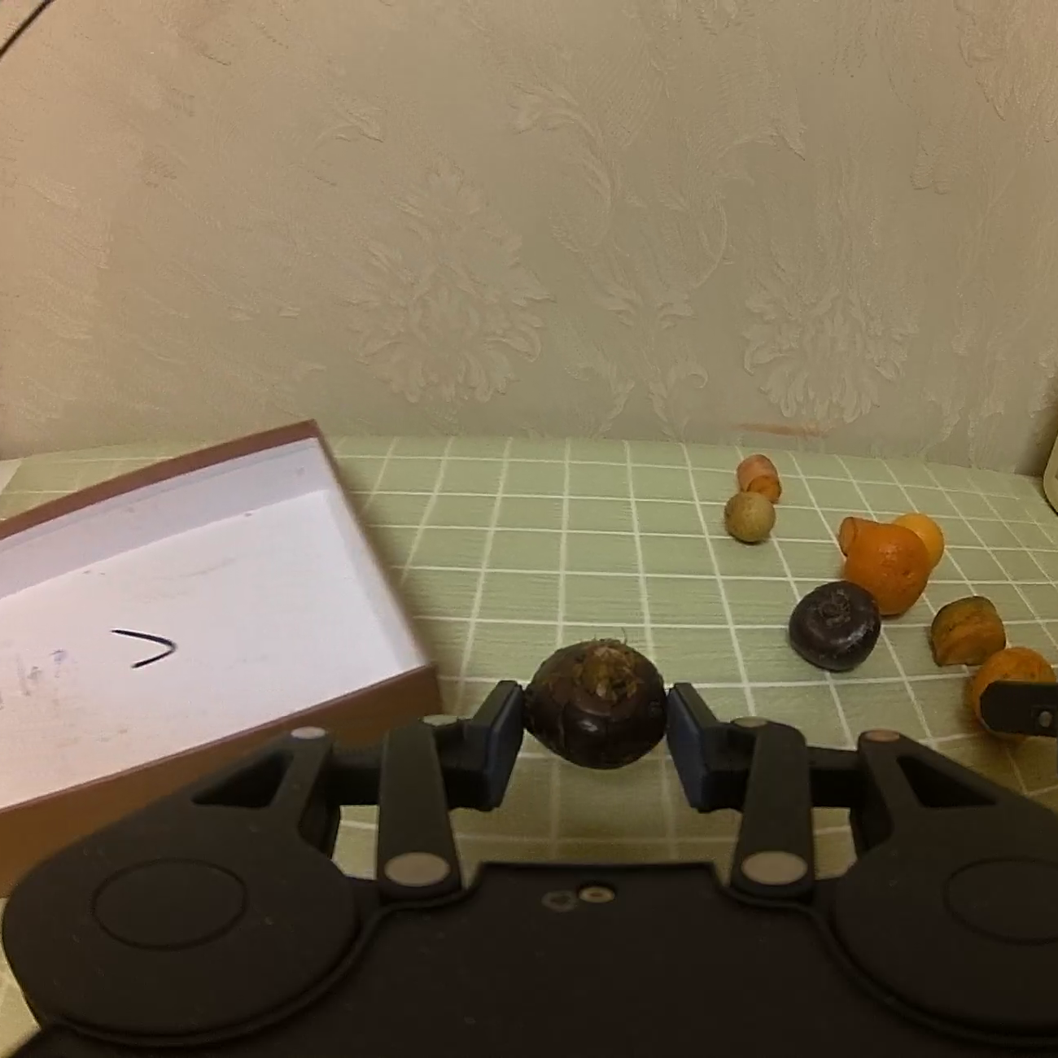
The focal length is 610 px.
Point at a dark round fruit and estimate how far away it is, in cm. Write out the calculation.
Location: (596, 699)
Edge pixels: (594, 640), (594, 767)
Apparent size = 767 - 640 = 127 px
Actual size ≈ 3.1 cm
Distance = focal length × actual size / apparent size = 610 × 3.1 / 127 = 14.9 cm
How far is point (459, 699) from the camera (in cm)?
22.2
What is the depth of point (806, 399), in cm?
41.4
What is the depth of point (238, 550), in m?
0.282
